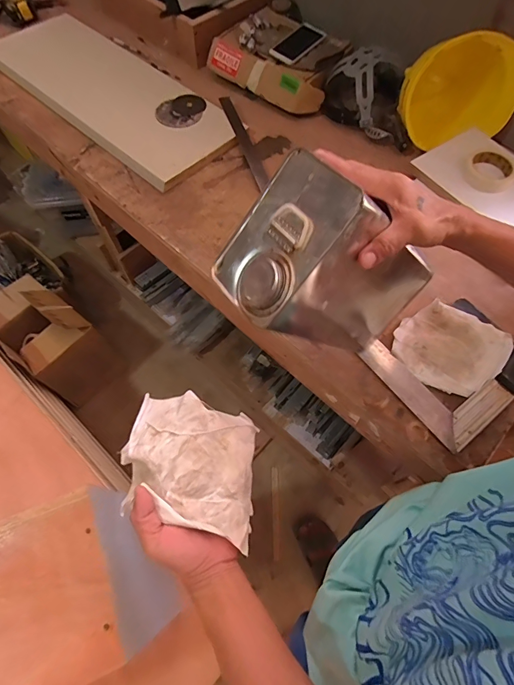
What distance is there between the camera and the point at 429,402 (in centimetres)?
58.0

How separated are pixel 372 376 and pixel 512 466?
277mm

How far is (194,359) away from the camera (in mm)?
1539

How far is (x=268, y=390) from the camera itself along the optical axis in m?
1.196

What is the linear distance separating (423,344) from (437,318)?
0.170 ft

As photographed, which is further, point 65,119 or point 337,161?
point 65,119

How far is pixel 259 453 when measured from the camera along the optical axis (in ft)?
4.781

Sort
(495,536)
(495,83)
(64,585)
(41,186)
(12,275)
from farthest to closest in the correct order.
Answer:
1. (12,275)
2. (41,186)
3. (495,83)
4. (64,585)
5. (495,536)

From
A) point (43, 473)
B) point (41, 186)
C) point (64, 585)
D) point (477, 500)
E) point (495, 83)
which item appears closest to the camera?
point (477, 500)

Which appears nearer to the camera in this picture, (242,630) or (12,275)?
(242,630)

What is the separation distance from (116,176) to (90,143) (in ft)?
0.353

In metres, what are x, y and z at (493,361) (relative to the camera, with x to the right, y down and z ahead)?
(0.375, 0.031, 0.593)

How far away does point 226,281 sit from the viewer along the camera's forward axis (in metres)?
0.407

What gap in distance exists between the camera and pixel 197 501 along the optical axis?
1.408 feet

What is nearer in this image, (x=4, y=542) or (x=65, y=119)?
(x=4, y=542)

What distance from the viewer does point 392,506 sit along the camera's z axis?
0.463 meters

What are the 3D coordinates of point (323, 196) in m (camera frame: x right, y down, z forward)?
(0.062, -0.132, 0.348)

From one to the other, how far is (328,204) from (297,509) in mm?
1220

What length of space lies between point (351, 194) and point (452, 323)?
395 millimetres

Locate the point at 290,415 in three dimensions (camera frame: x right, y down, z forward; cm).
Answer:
(10.4, 21.5, 114.0)

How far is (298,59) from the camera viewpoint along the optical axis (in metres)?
0.863

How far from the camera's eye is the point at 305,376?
27.69 inches

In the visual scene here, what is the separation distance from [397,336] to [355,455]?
454mm
